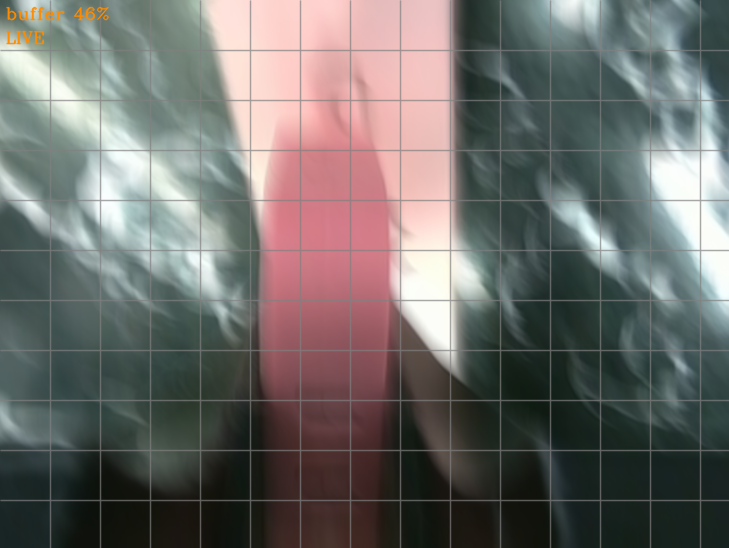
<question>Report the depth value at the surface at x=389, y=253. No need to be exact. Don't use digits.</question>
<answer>Ten centimetres.</answer>
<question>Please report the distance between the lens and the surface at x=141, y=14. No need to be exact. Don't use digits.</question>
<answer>Sixteen centimetres.</answer>
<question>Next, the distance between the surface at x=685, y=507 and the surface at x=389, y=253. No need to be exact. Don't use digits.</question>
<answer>Seven centimetres.</answer>
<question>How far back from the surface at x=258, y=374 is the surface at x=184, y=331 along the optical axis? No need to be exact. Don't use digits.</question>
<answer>Fourteen centimetres.</answer>
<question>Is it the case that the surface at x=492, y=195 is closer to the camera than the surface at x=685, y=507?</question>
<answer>Nope.</answer>
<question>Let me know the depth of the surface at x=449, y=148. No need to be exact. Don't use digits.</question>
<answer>Fifteen centimetres.</answer>
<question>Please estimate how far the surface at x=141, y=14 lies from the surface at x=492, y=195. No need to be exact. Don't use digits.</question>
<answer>Ten centimetres.</answer>
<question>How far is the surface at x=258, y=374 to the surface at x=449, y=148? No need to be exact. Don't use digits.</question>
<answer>Seven centimetres.</answer>
